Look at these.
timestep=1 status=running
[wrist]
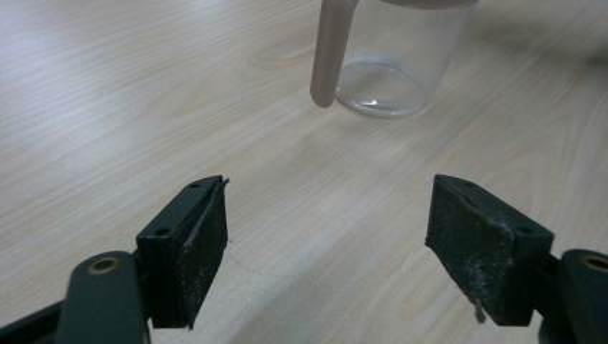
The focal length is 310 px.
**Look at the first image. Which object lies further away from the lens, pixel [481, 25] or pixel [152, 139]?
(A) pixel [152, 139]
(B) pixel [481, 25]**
(B) pixel [481, 25]

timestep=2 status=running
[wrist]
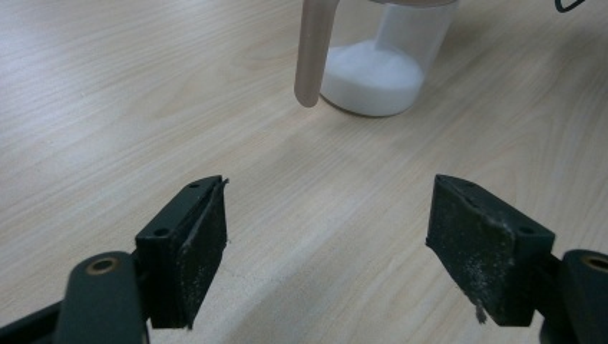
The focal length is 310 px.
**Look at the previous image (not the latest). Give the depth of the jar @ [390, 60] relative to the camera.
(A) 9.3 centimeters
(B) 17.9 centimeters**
(B) 17.9 centimeters

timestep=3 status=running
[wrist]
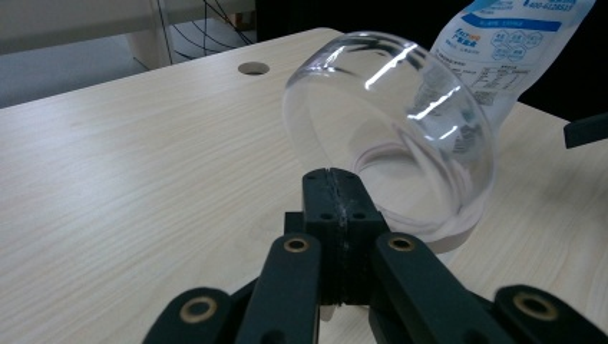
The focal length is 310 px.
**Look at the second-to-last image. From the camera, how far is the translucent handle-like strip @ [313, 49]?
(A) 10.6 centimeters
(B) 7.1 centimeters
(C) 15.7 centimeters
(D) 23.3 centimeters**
(C) 15.7 centimeters

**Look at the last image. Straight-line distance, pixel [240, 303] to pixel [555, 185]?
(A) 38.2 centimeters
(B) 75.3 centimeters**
(A) 38.2 centimeters

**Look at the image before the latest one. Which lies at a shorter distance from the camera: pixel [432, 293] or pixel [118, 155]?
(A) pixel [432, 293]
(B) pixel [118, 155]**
(A) pixel [432, 293]

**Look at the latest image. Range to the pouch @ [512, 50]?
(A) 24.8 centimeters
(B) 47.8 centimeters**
(A) 24.8 centimeters

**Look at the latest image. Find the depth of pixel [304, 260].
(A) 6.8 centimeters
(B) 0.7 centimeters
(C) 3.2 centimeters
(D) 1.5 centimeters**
(A) 6.8 centimeters

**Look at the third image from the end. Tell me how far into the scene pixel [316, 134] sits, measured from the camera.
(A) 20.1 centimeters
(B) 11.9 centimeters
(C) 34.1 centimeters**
(A) 20.1 centimeters

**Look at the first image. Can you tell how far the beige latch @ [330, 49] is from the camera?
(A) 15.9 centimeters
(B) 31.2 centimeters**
(A) 15.9 centimeters

